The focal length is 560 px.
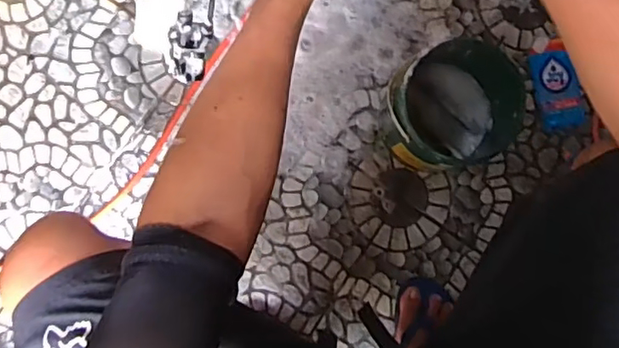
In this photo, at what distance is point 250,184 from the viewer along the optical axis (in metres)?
0.42

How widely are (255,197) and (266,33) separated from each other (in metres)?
0.13

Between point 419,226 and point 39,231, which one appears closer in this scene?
point 39,231

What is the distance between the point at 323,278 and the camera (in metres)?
0.88

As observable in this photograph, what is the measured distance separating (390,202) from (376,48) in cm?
25.1

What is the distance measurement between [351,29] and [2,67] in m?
0.54

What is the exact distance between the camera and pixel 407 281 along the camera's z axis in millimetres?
886

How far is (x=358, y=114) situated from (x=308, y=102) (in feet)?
0.27

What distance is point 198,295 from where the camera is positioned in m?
0.36

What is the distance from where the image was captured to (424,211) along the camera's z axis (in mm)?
893

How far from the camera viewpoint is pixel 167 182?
40.4 centimetres

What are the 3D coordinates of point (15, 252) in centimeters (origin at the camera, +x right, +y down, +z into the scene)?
(-28.0, 7.3, 56.5)

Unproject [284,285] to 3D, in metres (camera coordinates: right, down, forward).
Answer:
(-0.034, 0.168, 0.879)

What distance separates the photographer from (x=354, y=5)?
0.90m

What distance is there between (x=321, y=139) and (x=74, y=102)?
0.39 meters

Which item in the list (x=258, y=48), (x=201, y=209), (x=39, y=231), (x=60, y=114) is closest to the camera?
(x=201, y=209)

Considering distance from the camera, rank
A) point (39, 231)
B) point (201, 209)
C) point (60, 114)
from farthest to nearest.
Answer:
point (60, 114) > point (39, 231) > point (201, 209)

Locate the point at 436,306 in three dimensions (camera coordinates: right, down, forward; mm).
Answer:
(194, 198, 853)

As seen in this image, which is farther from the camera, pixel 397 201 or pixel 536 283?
pixel 397 201

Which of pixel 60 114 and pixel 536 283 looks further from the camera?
pixel 60 114

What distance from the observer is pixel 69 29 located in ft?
2.91

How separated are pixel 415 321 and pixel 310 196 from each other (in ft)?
0.80

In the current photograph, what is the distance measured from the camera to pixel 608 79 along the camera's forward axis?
335mm
